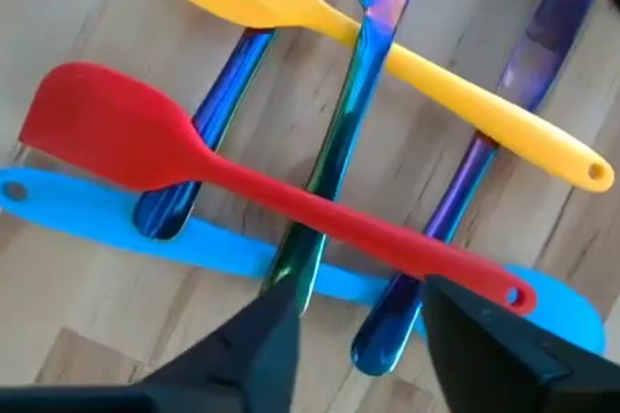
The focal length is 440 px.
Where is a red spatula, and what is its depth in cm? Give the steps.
Position in the image: (104, 123)
Edge pixels: (37, 93), (532, 308)
Size in the image = sqrt((532 - 37)**2 + (308 - 93)**2) = 540 px
Actual size ~ 20.6 cm
Depth = focal length * actual size / size in the image = 440 * 20.6 / 540 = 16.8 cm
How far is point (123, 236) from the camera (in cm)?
17.8
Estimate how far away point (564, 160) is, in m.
0.18
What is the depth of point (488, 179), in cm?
19.9
